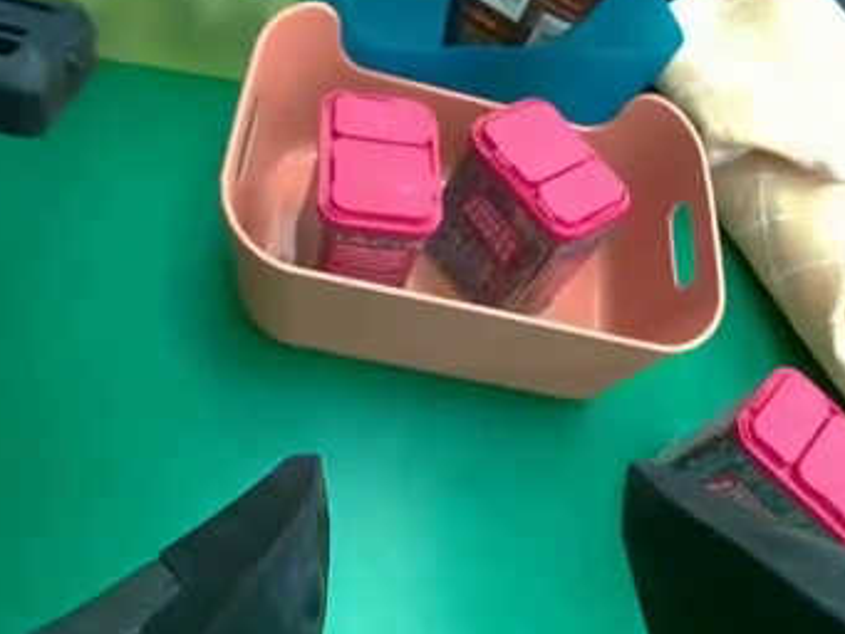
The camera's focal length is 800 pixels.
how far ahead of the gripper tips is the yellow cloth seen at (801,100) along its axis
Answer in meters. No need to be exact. About 0.36 m along the axis.
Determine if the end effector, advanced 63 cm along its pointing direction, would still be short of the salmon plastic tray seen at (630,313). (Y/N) N
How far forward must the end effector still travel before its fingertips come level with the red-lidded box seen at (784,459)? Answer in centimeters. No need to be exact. 17 cm or so.
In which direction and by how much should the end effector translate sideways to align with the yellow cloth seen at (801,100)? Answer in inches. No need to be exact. For the yellow cloth seen at (801,100): 8 in right.
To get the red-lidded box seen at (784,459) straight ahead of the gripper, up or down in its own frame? In the gripper frame, the vertical direction toward the red-lidded box seen at (784,459) is down.
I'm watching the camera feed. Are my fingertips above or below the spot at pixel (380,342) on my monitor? The fingertips appear below the spot at pixel (380,342) in the picture.
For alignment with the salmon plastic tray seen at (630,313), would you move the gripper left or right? Right, judging by the image.
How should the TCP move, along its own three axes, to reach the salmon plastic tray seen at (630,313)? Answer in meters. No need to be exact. In the end effector's own frame, reaching the salmon plastic tray seen at (630,313) takes a move of 0.10 m right, 0.06 m down and 0.27 m forward.
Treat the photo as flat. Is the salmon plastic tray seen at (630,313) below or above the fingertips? The salmon plastic tray seen at (630,313) appears above the fingertips in the photo.
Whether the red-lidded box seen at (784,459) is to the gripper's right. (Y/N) Y
